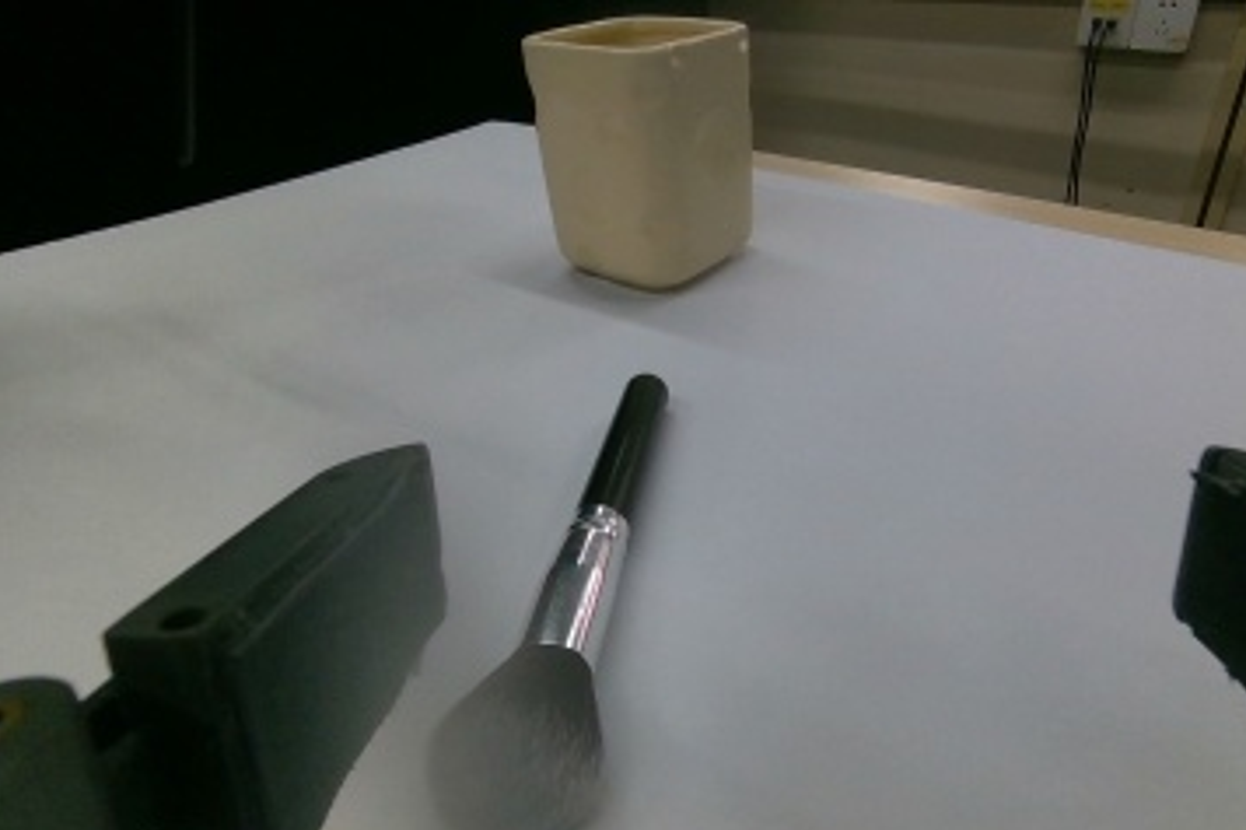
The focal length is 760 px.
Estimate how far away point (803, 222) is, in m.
0.431
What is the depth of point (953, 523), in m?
0.226
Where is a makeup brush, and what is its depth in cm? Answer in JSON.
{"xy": [512, 747], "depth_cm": 15.7}
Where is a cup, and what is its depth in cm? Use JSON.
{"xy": [638, 78], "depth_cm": 30.3}
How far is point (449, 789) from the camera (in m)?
0.164
